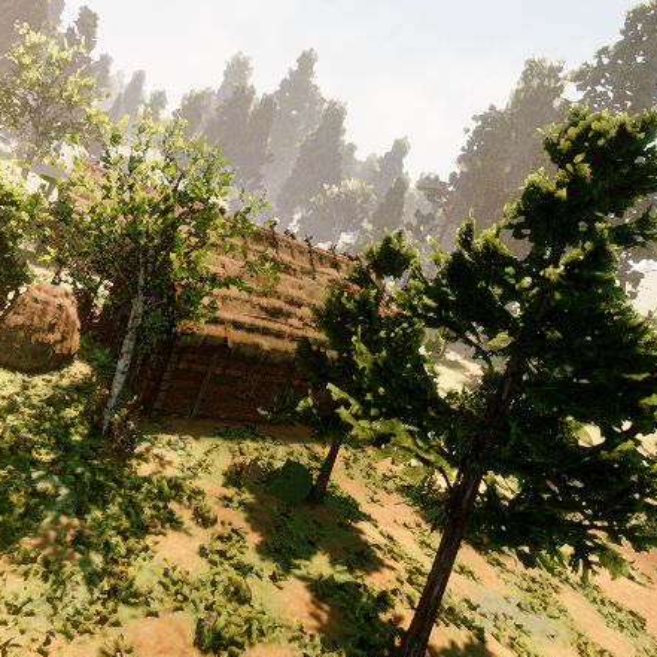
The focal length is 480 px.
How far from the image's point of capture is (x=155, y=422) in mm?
16889

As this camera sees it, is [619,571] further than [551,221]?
No

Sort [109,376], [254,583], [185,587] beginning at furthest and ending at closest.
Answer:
[109,376] → [254,583] → [185,587]

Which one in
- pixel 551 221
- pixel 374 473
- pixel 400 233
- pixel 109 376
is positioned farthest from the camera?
pixel 374 473

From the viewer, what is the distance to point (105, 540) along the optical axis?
36.7 ft

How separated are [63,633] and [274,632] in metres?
4.10

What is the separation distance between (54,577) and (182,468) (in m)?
5.61

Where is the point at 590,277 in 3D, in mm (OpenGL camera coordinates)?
(4116, 867, -8138)

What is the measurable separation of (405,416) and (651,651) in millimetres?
13992

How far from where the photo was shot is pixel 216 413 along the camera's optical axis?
1927 centimetres

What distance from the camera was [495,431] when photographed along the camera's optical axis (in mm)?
9115

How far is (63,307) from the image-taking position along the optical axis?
17.5 metres

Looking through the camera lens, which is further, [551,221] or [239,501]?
[239,501]

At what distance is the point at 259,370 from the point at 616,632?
1411cm

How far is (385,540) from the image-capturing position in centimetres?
1538

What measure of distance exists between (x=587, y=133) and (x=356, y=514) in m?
12.3

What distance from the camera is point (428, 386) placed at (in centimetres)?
959

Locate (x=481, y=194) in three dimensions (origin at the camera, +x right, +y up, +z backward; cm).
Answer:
(2438, 2209, -7879)

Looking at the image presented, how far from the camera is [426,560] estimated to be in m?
16.4

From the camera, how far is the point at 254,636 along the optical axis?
1017cm

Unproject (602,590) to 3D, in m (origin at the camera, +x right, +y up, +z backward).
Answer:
(9.60, -9.20, -19.66)

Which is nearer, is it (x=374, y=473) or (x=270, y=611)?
(x=270, y=611)

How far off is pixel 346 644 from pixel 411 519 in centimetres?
838
